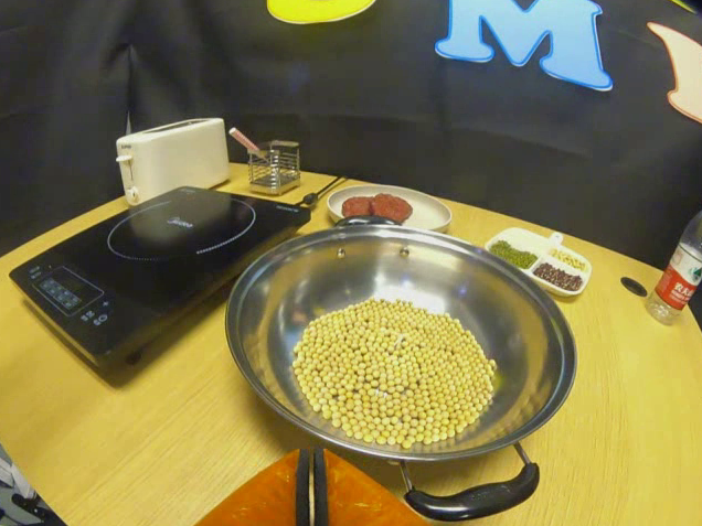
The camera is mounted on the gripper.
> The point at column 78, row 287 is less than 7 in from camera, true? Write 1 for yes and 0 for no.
0
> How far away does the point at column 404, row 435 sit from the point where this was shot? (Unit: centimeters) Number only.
21.9
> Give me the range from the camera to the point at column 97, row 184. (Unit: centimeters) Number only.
95.5
